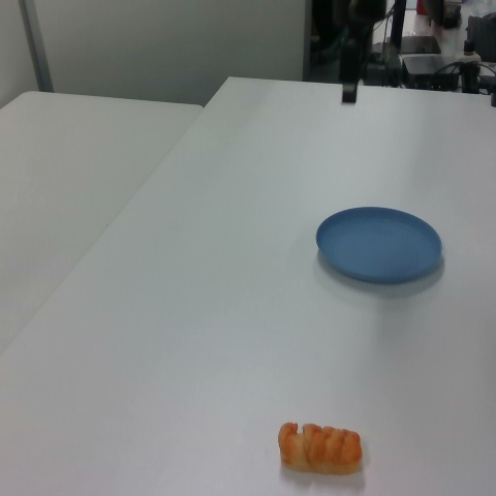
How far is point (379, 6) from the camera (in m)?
0.888
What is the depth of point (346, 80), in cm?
91.6
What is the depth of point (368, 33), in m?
0.944
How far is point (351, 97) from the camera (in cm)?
94.8
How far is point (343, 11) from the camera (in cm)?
89.8
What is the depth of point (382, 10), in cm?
89.7
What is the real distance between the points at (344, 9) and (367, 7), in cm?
3.2
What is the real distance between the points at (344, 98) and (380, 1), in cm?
14.3
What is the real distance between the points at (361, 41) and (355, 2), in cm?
5.7
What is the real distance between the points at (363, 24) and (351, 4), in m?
0.032
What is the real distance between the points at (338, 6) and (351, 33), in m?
0.042
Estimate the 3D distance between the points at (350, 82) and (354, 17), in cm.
8.9
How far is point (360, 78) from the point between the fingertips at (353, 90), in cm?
4.4
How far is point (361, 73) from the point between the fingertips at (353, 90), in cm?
4.5
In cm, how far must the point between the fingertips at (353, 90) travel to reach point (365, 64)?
5.1
